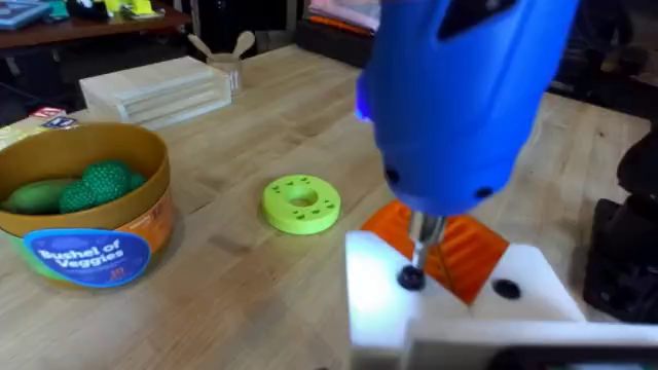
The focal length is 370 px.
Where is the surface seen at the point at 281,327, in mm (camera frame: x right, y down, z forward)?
(-37, 115, 312)

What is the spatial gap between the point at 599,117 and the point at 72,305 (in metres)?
0.883

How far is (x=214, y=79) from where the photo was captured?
0.608m

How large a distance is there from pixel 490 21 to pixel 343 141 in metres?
0.475

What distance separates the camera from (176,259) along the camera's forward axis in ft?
1.179

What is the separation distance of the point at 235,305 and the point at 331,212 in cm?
13.9

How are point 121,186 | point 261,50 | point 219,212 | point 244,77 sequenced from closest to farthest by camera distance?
point 121,186 → point 219,212 → point 244,77 → point 261,50

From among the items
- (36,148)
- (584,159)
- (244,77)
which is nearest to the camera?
(36,148)

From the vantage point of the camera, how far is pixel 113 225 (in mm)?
279

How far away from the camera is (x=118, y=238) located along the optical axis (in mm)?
287

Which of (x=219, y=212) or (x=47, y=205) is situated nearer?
(x=47, y=205)

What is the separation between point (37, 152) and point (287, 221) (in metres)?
0.235

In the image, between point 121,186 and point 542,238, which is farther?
point 542,238

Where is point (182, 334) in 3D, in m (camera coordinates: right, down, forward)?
(-0.115, 0.116, 0.299)

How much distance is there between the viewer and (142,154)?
36.5 cm

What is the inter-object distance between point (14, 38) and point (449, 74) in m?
1.356

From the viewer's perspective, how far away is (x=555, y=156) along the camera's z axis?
0.589 metres

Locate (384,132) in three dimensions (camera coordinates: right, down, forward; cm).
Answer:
(2.0, -2.0, 12.9)

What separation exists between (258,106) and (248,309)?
0.406m

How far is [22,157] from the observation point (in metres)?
0.326

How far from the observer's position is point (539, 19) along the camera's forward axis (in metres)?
0.098

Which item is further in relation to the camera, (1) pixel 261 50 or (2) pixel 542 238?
(1) pixel 261 50

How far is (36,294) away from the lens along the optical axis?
317 millimetres
